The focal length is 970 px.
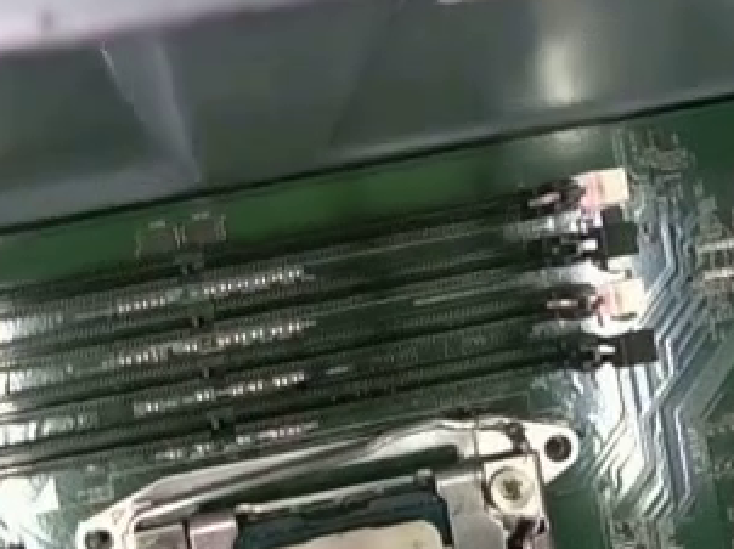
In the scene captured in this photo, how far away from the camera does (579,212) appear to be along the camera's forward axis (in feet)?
0.62

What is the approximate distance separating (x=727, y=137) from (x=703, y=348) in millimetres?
44

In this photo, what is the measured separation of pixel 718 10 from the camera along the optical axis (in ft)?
0.39

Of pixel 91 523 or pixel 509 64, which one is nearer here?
pixel 509 64

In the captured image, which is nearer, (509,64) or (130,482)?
(509,64)

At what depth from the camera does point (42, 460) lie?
18.6 cm

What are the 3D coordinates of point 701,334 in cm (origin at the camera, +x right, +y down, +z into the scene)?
(6.9, 1.3, 20.5)

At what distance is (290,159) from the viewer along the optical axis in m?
0.17

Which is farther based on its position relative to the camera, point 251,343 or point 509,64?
point 251,343

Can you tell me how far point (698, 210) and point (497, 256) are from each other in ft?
0.15

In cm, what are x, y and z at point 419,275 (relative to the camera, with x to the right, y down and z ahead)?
(1.0, 0.0, 19.5)

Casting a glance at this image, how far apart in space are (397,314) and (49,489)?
3.07 inches

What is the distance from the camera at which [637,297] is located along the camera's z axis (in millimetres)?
185

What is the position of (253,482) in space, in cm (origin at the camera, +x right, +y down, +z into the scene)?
(-2.3, 4.1, 18.9)

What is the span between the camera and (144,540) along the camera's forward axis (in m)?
0.18

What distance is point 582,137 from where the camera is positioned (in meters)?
0.20

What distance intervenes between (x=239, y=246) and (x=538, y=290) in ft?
0.20

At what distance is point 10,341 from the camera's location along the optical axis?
0.18 m

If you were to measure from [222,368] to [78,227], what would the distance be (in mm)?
40

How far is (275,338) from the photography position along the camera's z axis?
7.53 inches
